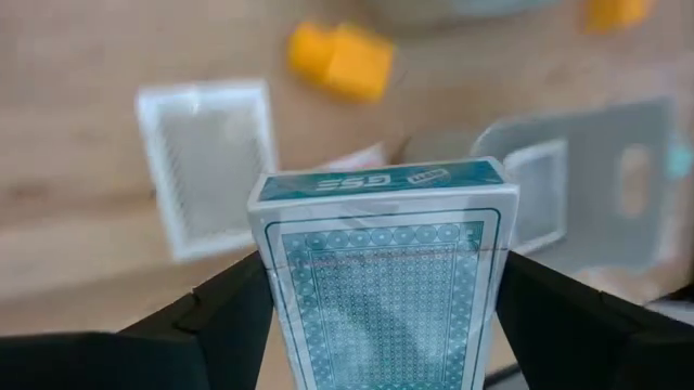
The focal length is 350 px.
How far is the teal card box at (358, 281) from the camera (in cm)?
9.1
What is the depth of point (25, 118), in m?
0.171
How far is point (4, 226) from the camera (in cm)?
17.5
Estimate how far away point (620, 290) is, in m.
0.409
